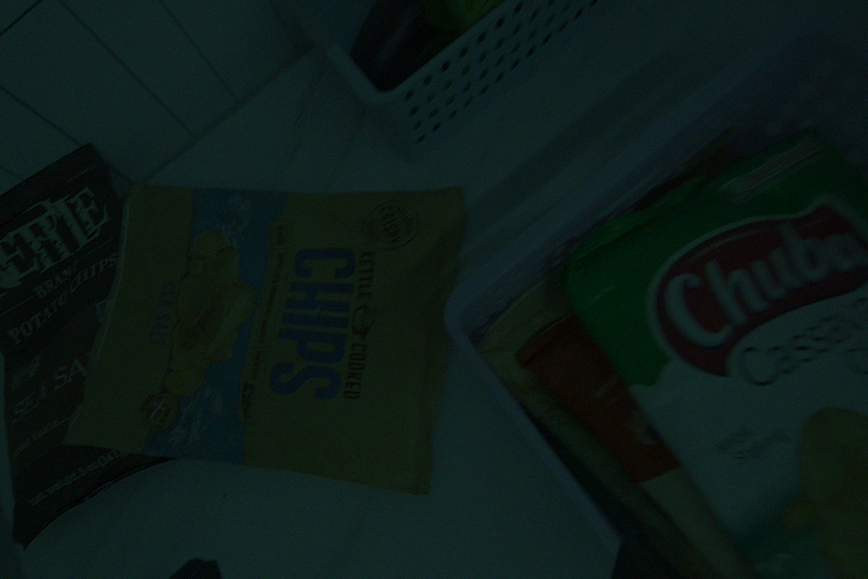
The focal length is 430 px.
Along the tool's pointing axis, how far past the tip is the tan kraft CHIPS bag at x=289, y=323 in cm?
22.8 centimeters
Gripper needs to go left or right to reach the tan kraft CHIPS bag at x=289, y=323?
left
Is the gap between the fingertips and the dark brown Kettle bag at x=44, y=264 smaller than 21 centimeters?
no
